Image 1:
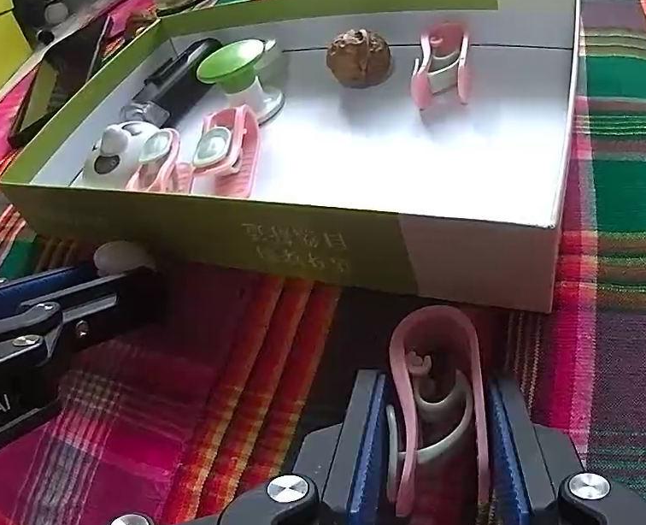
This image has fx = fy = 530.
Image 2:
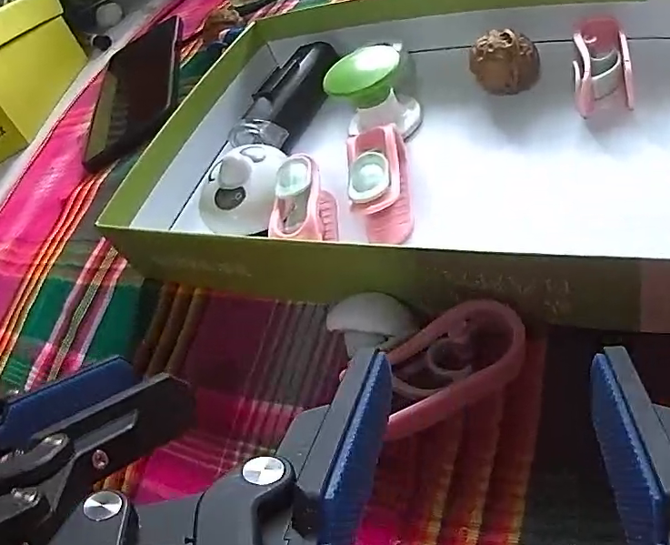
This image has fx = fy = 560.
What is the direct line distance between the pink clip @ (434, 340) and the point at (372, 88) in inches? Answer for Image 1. 5.6
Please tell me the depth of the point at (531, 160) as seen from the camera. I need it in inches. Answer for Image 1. 6.7
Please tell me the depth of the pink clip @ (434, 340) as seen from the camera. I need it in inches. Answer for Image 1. 4.9
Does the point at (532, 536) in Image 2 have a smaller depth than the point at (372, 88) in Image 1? Yes
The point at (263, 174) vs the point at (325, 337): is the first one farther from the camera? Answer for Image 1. Yes
